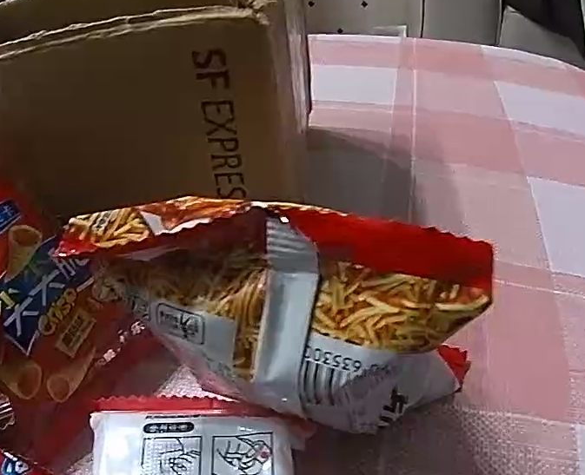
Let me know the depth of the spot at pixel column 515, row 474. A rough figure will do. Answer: 0.13 meters
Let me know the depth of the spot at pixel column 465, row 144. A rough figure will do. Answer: 0.29 meters
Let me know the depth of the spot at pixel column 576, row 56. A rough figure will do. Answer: 1.20 meters
